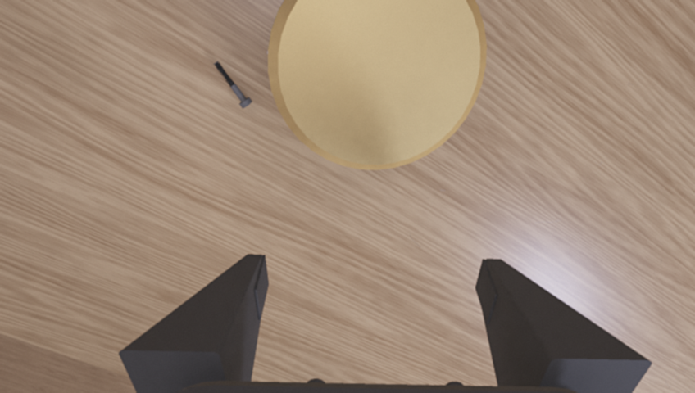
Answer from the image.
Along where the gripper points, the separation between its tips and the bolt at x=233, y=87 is 6.3 cm.
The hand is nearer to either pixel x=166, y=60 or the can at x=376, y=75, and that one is the can at x=376, y=75.
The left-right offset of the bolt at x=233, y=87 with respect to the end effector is 6.1 cm to the left.
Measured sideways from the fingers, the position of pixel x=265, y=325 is 6.0 cm to the left.
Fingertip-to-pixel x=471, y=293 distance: 12.0 cm.
